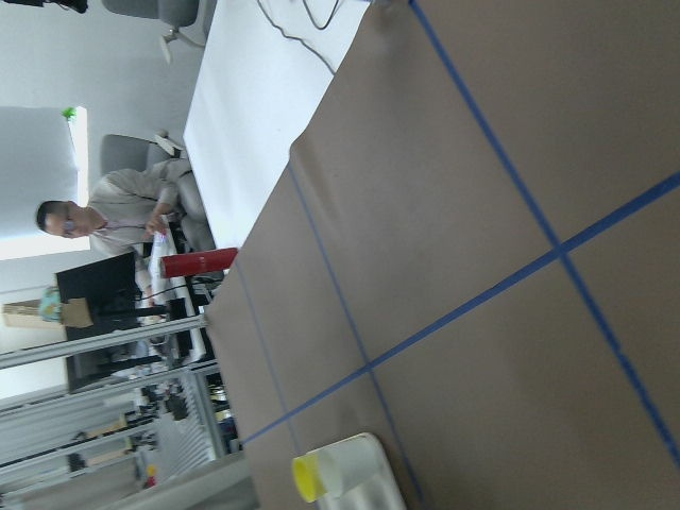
1. How far from the camera would you say the spot at pixel x=272, y=453 is?
120.8cm
2. Does the spot at pixel x=534, y=114 sit beyond the 20cm mark from the camera? Return a boolean.
True
3. How far does the camera sit from the spot at pixel x=632, y=376?
42.3cm
4. Depth estimate for the spot at pixel x=646, y=23, please.
37.6cm
5. what depth is the spot at pixel x=537, y=247 at
48.6cm
6. What's the z-distance of the spot at pixel x=497, y=165 from the camera?
51.2cm
